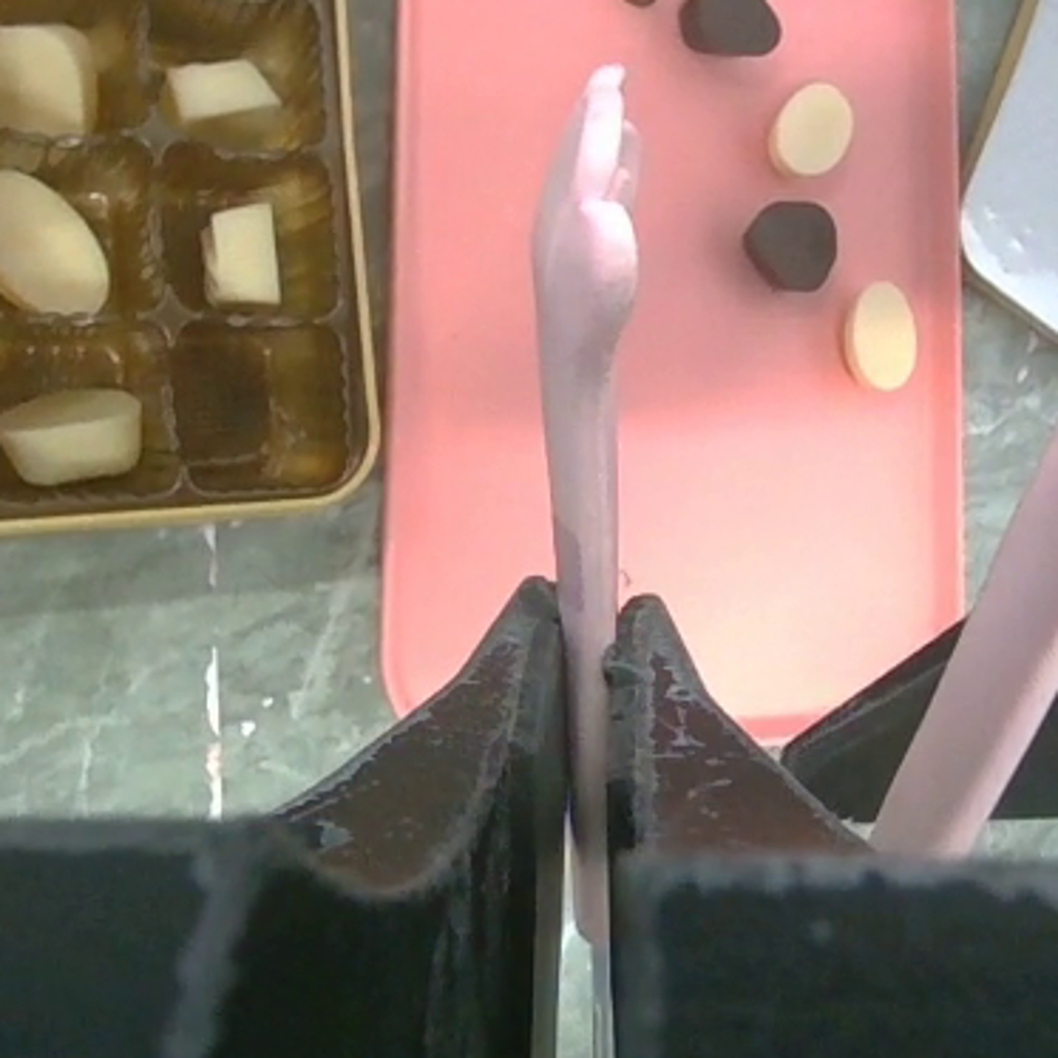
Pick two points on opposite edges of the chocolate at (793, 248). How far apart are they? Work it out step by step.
True size ≈ 3.3 cm
Edges: (744, 248), (835, 248)
Apparent size = 835 − 744 = 91 px
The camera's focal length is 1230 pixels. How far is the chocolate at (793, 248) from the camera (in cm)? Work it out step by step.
Distance = focal length × true size ÷ apparent size = 1230 × 3.3 ÷ 91 = 44.6 cm
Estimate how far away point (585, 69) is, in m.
0.407
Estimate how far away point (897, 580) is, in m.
0.458
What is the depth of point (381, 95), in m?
0.373
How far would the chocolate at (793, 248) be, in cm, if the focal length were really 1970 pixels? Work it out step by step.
Distance = focal length × true size ÷ apparent size = 1970 × 3.3 ÷ 91 = 71.4 cm
